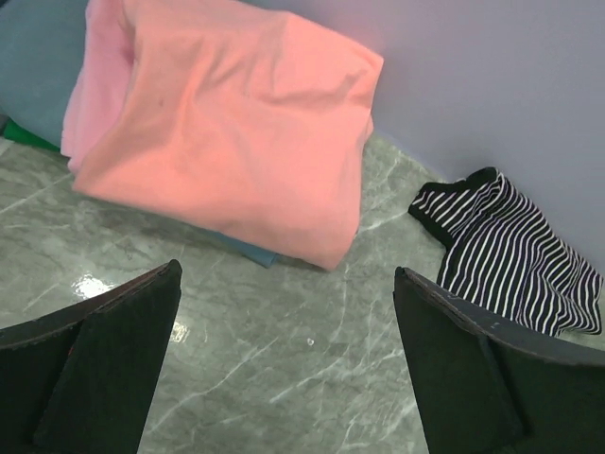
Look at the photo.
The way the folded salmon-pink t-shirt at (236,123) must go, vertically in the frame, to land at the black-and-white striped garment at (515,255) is down.
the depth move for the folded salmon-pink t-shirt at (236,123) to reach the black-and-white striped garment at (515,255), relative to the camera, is farther
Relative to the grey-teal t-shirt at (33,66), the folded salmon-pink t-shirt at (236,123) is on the right in the image.
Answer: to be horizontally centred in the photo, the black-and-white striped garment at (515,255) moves left.
